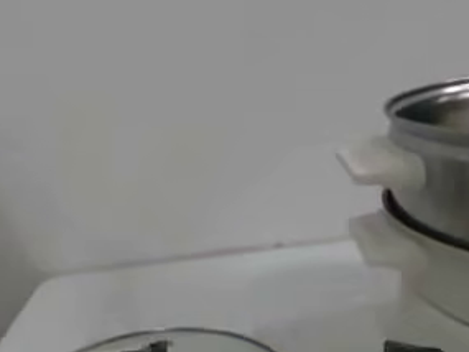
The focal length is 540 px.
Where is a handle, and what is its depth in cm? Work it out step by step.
Location: (384, 165)
Edges: (341, 162), (423, 162)
Span in pixels = 423 - 341 = 82 px
Actual span: about 5.6 cm
Distance = focal length * actual span / span in pixels = 540 * 5.6 / 82 = 36.9 cm
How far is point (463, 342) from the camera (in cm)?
35.5
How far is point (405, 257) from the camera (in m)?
0.37
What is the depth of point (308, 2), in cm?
63.9
